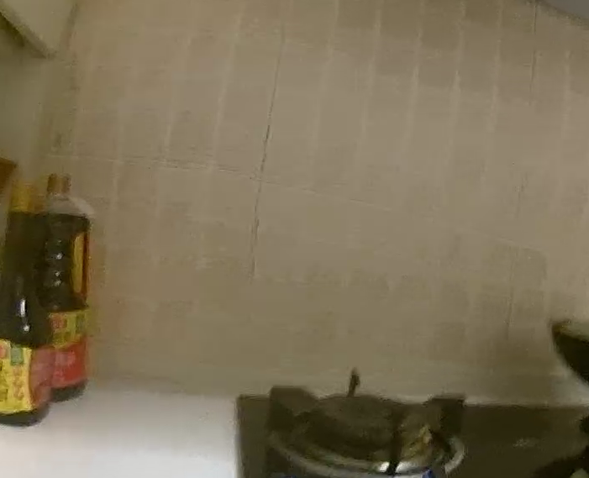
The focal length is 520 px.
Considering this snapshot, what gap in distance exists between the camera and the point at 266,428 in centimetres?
54.2

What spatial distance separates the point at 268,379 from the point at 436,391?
0.288 metres

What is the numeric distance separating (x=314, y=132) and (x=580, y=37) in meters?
0.580

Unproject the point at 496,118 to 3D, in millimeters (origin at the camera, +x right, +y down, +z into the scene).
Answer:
(341, -223, 842)

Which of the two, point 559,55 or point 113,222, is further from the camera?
point 559,55

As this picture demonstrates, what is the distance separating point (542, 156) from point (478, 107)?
14.9 cm

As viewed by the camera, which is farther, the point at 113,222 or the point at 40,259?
the point at 113,222

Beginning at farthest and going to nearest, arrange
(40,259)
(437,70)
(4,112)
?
(437,70)
(4,112)
(40,259)

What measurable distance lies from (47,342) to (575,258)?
0.868 m

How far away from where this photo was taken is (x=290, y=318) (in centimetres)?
79.8

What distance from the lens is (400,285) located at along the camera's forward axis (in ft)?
2.687

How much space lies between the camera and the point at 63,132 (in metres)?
0.758

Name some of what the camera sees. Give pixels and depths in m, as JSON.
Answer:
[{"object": "black gas hob", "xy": [444, 449], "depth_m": 0.520}]

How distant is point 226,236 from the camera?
788mm

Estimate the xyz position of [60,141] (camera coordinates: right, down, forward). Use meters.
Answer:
(-0.369, -0.170, 0.758)

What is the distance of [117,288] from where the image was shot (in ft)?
2.516

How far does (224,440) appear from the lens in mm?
537

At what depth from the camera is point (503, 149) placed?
843 mm
